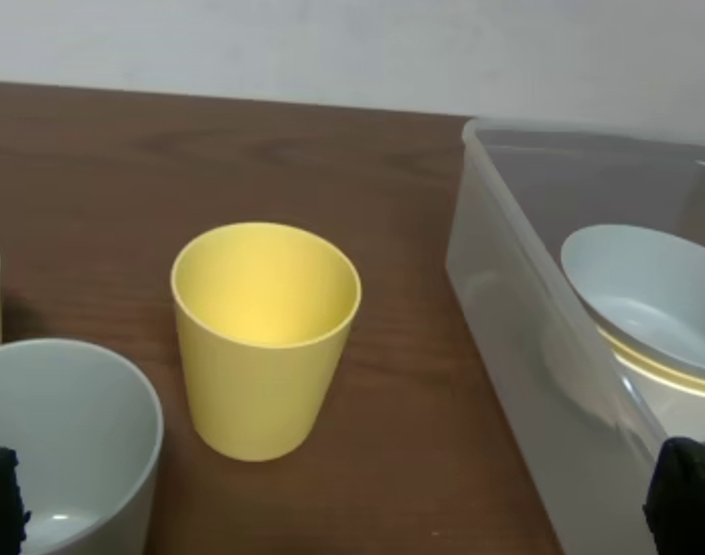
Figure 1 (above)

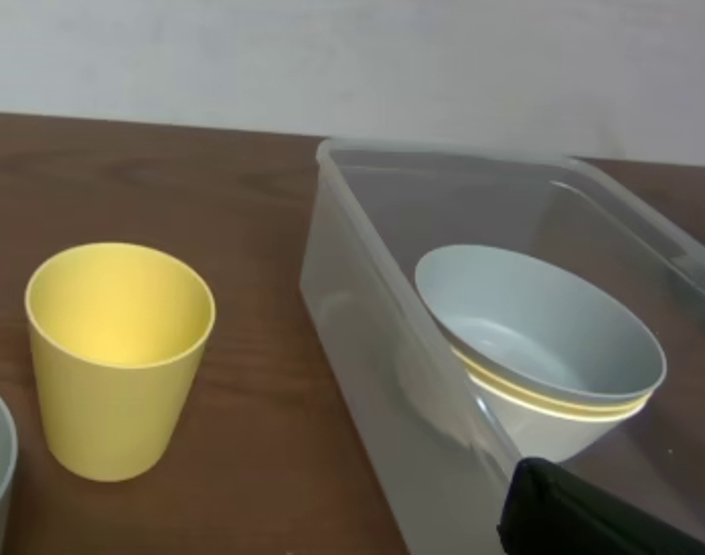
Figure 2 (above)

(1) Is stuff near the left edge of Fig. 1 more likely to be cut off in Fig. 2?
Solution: yes
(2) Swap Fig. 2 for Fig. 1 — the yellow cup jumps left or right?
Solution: right
